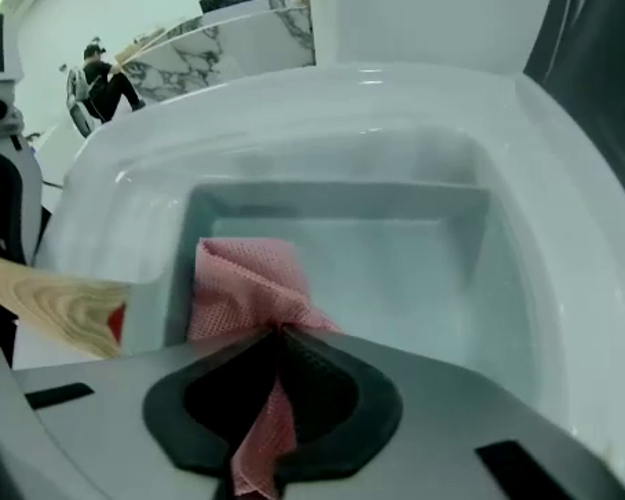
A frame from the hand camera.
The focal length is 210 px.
Checking: how far is the scrubber seen at (x=248, y=287) from the spot at pixel (x=467, y=171)?
a: 12.4 inches
b: 6.6 inches
=> b
I'd like the distance from the camera to the scrubber seen at (x=248, y=287).
a: 2.2 inches
b: 4.5 inches
c: 9.0 inches
d: 18.3 inches
=> b
What's the distance between the spot at pixel (x=416, y=252) and the spot at pixel (x=130, y=181)?
a: 9.3 inches
b: 2.8 inches
c: 5.1 inches
=> a
